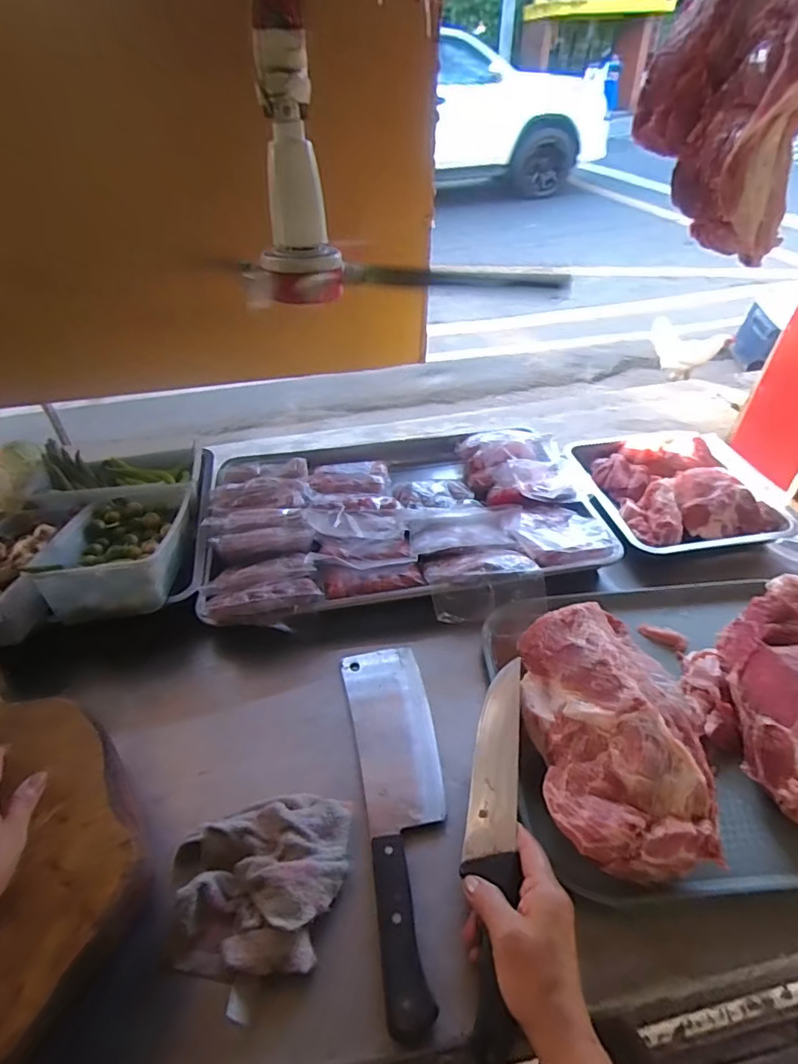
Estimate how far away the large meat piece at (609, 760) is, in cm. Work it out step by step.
Endpoints: (578, 603), (657, 883)
Physical span ≈ 28.7 cm
Apparent span = √((657 − 578)² + (883 − 603)²) = 291 px
Focal length ≈ 540 px
Distance from the camera = focal length × physical span / apparent span = 540 × 28.7 / 291 = 53.3 cm
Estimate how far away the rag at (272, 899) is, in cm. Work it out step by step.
Endpoints: (262, 802), (260, 978)
Physical span ≈ 15.4 cm
Apparent span = √((262 − 260)² + (978 − 802)²) = 176 px
Distance from the camera = focal length × physical span / apparent span = 540 × 15.4 / 176 = 47.2 cm
